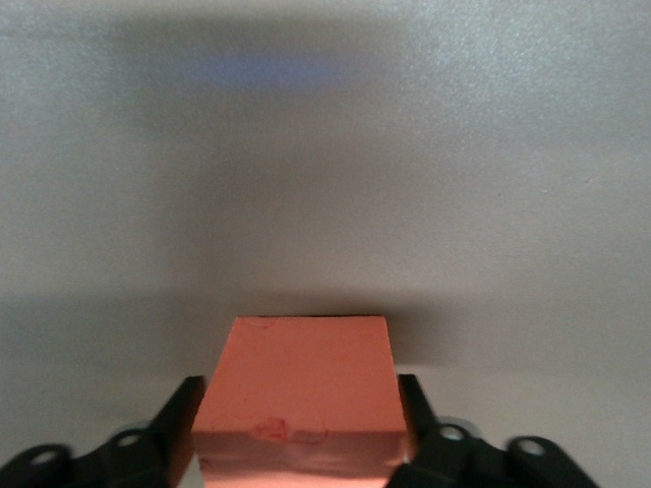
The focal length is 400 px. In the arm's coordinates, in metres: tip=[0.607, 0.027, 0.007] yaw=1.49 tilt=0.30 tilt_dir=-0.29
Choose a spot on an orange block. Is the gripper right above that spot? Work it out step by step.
Orange block: at (300, 385)
Spot straight below the gripper: (305, 364)
Error right in the picture ≈ 0.003 m
Error up in the picture ≈ 0.024 m (measured parallel to the ground, though from here the point appears below the landing spot)
Picture right, in the arm's axes = (cos(yaw), sin(yaw)) = (cos(1.49), sin(1.49)) = (0.081, 0.997)
Picture up, in the arm's axes = (-sin(yaw), cos(yaw)) = (-0.997, 0.081)
Move = error right · picture right + error up · picture up = 0.003 · (0.081, 0.997) + 0.024 · (-0.997, 0.081) = (-0.024, 0.005) m
Goal = tip + move = (0.607, 0.027) + (-0.024, 0.005) = (0.583, 0.032) m
Distance to move = √((-0.024)² + 0.005²) = 0.025 m
Lined up (within 0.02 m)? 0.025 ≥ 0.02, so no
